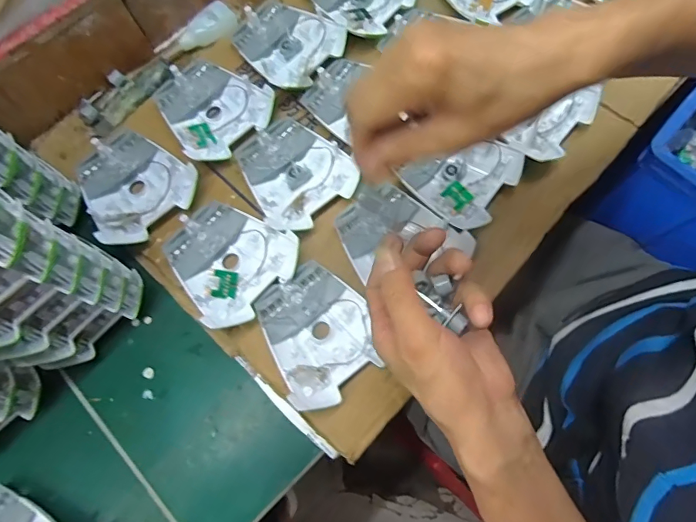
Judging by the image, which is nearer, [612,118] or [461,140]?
[461,140]

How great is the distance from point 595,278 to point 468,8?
1.094 ft

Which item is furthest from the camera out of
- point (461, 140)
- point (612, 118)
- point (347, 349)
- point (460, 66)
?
point (612, 118)

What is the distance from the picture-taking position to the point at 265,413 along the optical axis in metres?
0.378

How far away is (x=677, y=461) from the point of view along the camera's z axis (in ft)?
0.984

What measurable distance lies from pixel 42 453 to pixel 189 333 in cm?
15.1

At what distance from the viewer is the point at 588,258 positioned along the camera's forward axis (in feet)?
1.691

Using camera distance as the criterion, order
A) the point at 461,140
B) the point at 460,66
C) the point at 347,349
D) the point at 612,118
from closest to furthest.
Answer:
the point at 460,66
the point at 461,140
the point at 347,349
the point at 612,118

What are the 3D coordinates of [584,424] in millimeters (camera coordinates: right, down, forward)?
(207, 143, 381)

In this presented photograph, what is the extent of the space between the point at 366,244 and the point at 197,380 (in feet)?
0.621

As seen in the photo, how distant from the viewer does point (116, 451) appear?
1.233 feet

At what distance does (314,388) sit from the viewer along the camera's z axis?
0.361m

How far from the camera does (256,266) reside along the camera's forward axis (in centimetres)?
39.9

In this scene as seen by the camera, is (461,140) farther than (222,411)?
No

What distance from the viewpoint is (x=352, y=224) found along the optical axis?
405mm

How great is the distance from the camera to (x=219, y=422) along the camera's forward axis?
0.379m

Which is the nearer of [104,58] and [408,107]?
[408,107]

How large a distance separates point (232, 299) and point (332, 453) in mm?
153

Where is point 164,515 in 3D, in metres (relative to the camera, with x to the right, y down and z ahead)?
(-0.146, 0.204, 0.360)

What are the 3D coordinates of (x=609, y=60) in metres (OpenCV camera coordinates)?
(0.143, -0.109, 0.236)

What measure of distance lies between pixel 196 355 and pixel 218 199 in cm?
14.8

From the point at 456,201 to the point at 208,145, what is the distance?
24.4cm

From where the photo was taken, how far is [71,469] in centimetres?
37.3
